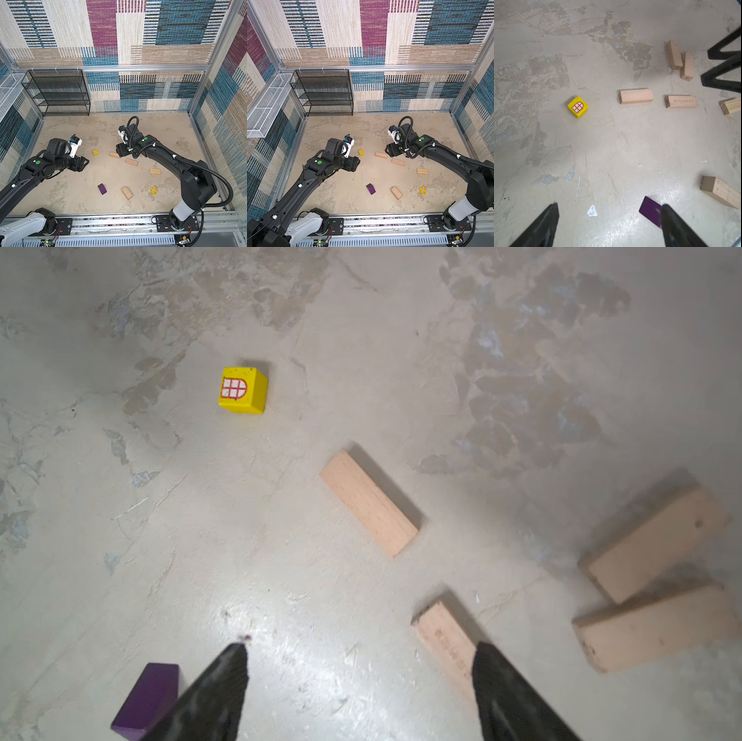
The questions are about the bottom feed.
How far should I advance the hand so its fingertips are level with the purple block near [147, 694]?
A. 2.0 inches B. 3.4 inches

B. 3.4 inches

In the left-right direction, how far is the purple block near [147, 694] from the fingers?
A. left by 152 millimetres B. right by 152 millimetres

A. left by 152 millimetres

